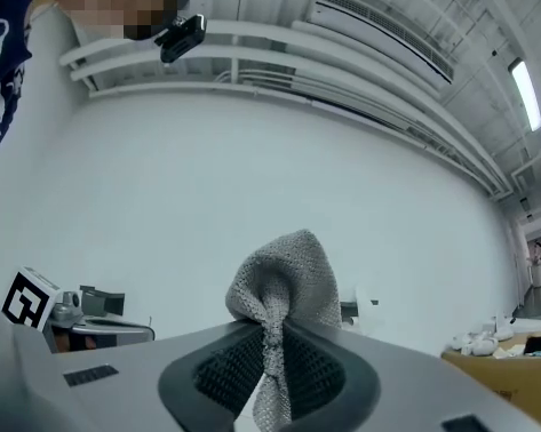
Tell me the depth offset from point (321, 359) to point (339, 135). roughly 48.6 in
Order point (424, 271) and the bunched grey knitted cloth @ (280, 265) by distance to the camera: which is closest? the bunched grey knitted cloth @ (280, 265)
Is point (138, 230) nearer to the camera than point (406, 149), or the other way round? point (138, 230)
Between the bunched grey knitted cloth @ (280, 265) and point (424, 271), how far is it? roughly 55.4 in
what's the real distance point (321, 359) to point (339, 135) roughly 60.0 in
Could you estimate how far point (293, 76) is from the camera? roughly 45.4 in
What's the 3D distance point (138, 230) to point (293, 76)? roughly 58.0 in
In this picture, how far from the camera is point (280, 96)? roughly 47.9 in
